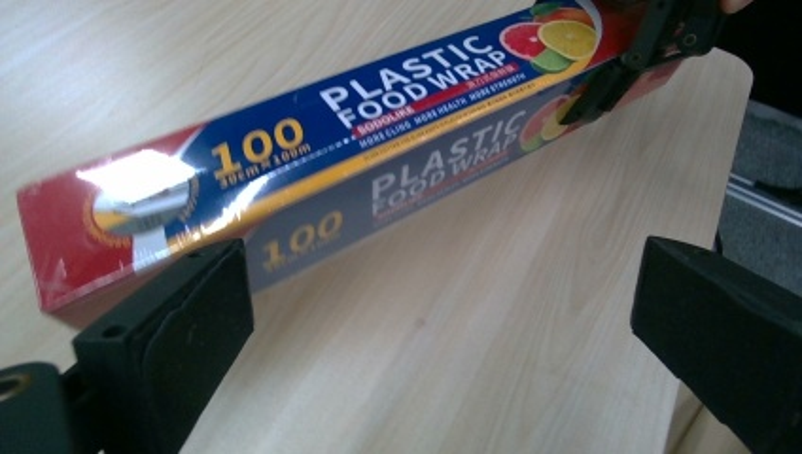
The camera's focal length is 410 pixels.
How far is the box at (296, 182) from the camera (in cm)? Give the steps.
Actual size ≈ 23.3 cm
Opposite edges: (35, 275), (581, 82)
Apparent size = sqrt((581 - 35)^2 + (275 - 82)^2) = 579 px
Depth = focal length * actual size / apparent size = 410 * 23.3 / 579 = 16.5 cm
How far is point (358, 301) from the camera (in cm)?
24.8
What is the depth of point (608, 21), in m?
0.21
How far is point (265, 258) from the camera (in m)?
0.17
